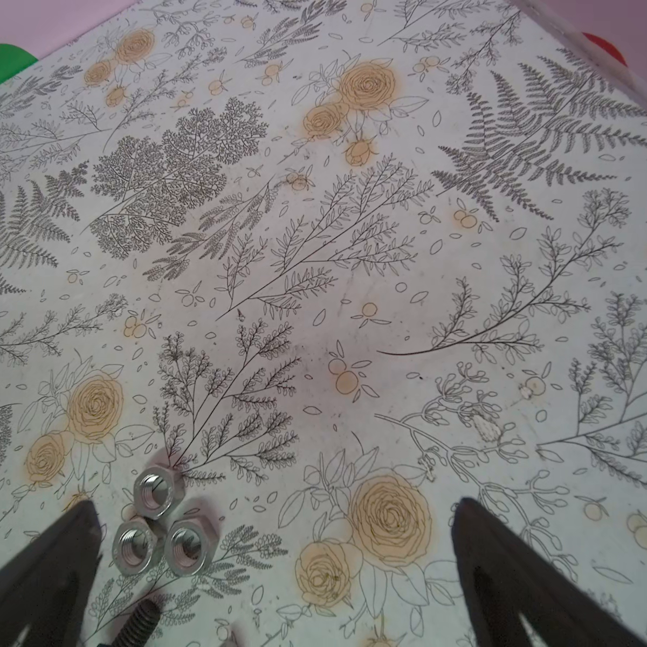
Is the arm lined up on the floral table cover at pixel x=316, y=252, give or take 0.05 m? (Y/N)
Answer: Y
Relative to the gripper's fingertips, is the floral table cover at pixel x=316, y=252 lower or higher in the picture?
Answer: higher
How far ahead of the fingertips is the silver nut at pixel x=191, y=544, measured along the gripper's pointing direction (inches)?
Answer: 2.3
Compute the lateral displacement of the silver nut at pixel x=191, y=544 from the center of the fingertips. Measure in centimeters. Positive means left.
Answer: 4.6
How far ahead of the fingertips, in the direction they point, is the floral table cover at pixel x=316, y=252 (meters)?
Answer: 0.165
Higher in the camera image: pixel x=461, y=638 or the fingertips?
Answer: the fingertips
